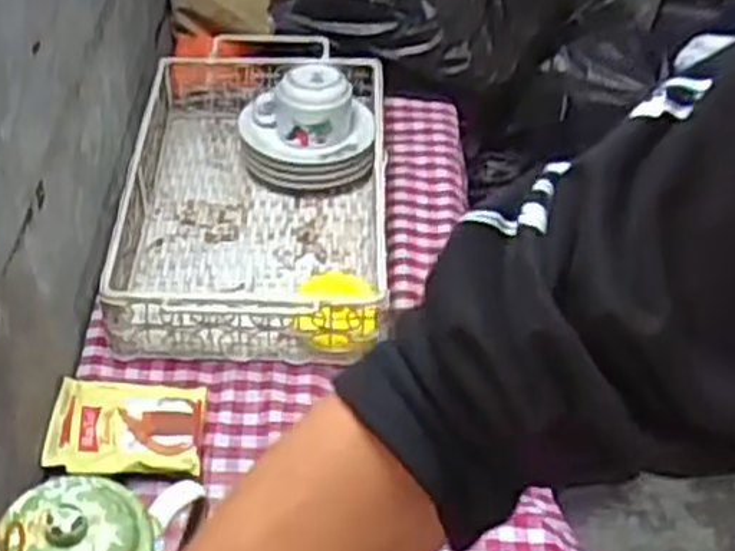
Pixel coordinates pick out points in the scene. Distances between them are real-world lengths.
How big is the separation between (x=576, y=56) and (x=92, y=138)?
0.700m

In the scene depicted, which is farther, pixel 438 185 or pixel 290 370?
pixel 438 185

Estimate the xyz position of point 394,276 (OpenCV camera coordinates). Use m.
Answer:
(0.024, 0.001, 0.960)

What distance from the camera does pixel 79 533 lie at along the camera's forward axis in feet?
1.779

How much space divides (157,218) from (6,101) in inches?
14.20

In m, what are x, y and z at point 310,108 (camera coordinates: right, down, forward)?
(-0.061, -0.174, 1.040)

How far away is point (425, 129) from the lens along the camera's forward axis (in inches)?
47.51

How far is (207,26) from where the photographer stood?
4.015 feet

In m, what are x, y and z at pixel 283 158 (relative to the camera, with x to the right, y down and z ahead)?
(-0.090, -0.124, 1.051)

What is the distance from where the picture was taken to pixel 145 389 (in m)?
0.828

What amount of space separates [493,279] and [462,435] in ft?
0.170

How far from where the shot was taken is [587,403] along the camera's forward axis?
0.294 meters

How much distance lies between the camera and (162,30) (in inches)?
48.34

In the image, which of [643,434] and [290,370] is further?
[290,370]

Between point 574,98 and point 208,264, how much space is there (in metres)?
0.561

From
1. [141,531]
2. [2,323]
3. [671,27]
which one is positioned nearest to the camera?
[141,531]

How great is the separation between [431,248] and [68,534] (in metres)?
0.561

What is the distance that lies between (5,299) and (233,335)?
22.9cm

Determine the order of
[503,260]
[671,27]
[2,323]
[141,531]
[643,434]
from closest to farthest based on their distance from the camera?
[643,434] → [503,260] → [141,531] → [2,323] → [671,27]

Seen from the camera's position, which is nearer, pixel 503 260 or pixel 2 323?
pixel 503 260

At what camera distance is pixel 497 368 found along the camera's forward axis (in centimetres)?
31.0

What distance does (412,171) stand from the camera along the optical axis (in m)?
1.132

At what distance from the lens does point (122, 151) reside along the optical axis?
1025 millimetres
